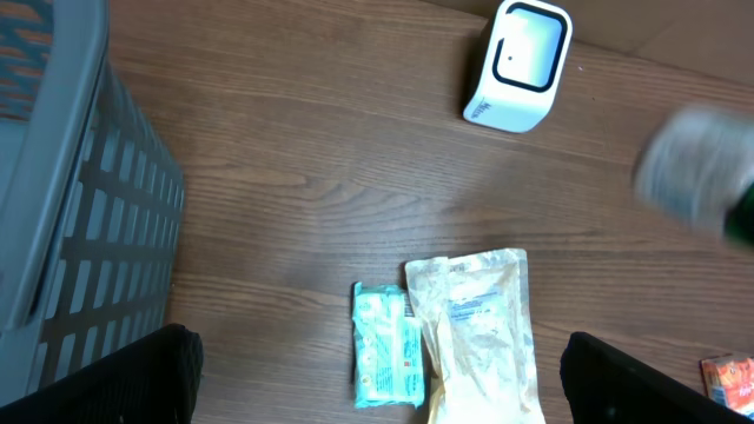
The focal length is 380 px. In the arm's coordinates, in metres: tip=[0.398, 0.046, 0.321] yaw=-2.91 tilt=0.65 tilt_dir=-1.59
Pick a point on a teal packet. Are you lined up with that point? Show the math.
Teal packet: pixel (385, 324)
Where the gripper would land if lowered straight down: (320, 293)
Gap right in the picture ~ 0.068 m
Gap up in the picture ~ -0.031 m
Picture right, in the arm's axes = (cos(yaw), sin(yaw)) = (cos(-2.91), sin(-2.91)) = (-0.973, -0.230)
Picture up, in the arm's axes = (-sin(yaw), cos(yaw)) = (0.230, -0.973)
Move = gap right * picture right + gap up * picture up = 0.068 * (-0.973, -0.230) + (-0.031) * (0.230, -0.973) = (-0.073, 0.015) m
New position = tip + move = (0.398, 0.046) + (-0.073, 0.015) = (0.325, 0.061) m
Length of the move = sqrt((-0.073)**2 + 0.015**2) = 0.075 m
Lined up (within 0.02 m)? 0.075 >= 0.02, so no
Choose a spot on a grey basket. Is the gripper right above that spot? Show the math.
Grey basket: pixel (92, 177)
Where the gripper would land if lowered straight down: (320, 293)
Gap right in the picture ~ -0.121 m
Gap up in the picture ~ 0.063 m
Picture right, in the arm's axes = (cos(yaw), sin(yaw)) = (cos(-2.91), sin(-2.91)) = (-0.973, -0.230)
Picture up, in the arm's axes = (-sin(yaw), cos(yaw)) = (0.230, -0.973)
Move = gap right * picture right + gap up * picture up = -0.121 * (-0.973, -0.230) + 0.063 * (0.230, -0.973) = (0.132, -0.033) m
New position = tip + move = (0.398, 0.046) + (0.132, -0.033) = (0.530, 0.013) m
Length of the move = sqrt(0.132**2 + (-0.033)**2) = 0.136 m
Lined up (within 0.02 m)? 0.136 >= 0.02, so no
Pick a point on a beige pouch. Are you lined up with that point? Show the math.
Beige pouch: pixel (469, 289)
Where the gripper would land if lowered straight down: (320, 293)
Gap right in the picture ~ 0.162 m
Gap up in the picture ~ 0.006 m
Picture right, in the arm's axes = (cos(yaw), sin(yaw)) = (cos(-2.91), sin(-2.91)) = (-0.973, -0.230)
Picture up, in the arm's axes = (-sin(yaw), cos(yaw)) = (0.230, -0.973)
Move = gap right * picture right + gap up * picture up = 0.162 * (-0.973, -0.230) + 0.006 * (0.230, -0.973) = (-0.156, -0.043) m
New position = tip + move = (0.398, 0.046) + (-0.156, -0.043) = (0.242, 0.003) m
Length of the move = sqrt((-0.156)**2 + (-0.043)**2) = 0.162 m
Lined up (within 0.02 m)? 0.162 >= 0.02, so no
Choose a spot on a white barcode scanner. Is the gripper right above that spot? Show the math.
White barcode scanner: pixel (527, 33)
Where the gripper would land if lowered straight down: (320, 293)
Gap right in the picture ~ 0.209 m
Gap up in the picture ~ 0.280 m
Picture right, in the arm's axes = (cos(yaw), sin(yaw)) = (cos(-2.91), sin(-2.91)) = (-0.973, -0.230)
Picture up, in the arm's axes = (-sin(yaw), cos(yaw)) = (0.230, -0.973)
Move = gap right * picture right + gap up * picture up = 0.209 * (-0.973, -0.230) + 0.280 * (0.230, -0.973) = (-0.139, -0.321) m
New position = tip + move = (0.398, 0.046) + (-0.139, -0.321) = (0.259, -0.275) m
Length of the move = sqrt((-0.139)**2 + (-0.321)**2) = 0.350 m
Lined up (within 0.02 m)? 0.350 >= 0.02, so no
